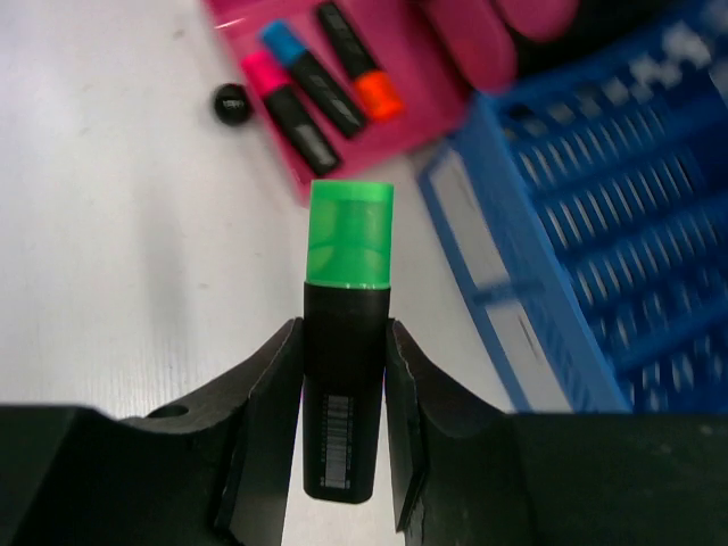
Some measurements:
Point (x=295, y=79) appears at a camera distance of 13.1in.
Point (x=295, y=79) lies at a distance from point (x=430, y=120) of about 4.3in.
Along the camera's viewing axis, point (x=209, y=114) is 13.4in out.
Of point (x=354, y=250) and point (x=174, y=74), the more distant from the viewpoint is point (x=174, y=74).
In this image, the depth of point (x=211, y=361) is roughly 12.3in.
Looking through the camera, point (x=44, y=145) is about 12.5in away.
